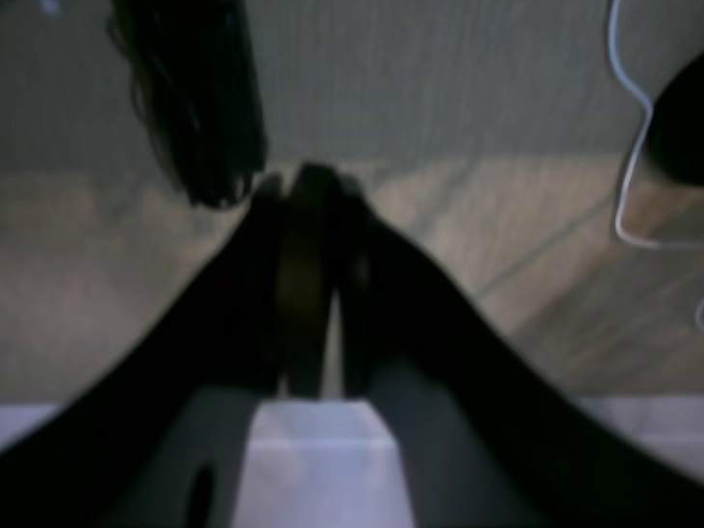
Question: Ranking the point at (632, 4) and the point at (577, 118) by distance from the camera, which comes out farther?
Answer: The farther one is the point at (577, 118).

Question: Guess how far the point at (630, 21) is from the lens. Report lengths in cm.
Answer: That's 42.3 centimetres.

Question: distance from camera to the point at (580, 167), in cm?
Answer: Its depth is about 52.2 centimetres.

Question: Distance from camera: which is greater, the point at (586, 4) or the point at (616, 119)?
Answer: That would be the point at (616, 119).

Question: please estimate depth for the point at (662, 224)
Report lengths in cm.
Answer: 58.3 centimetres, roughly.

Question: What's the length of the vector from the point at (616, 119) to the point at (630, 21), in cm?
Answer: That's roughly 9.0 centimetres.

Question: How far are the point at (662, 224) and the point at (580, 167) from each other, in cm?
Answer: The distance is about 13.7 centimetres.

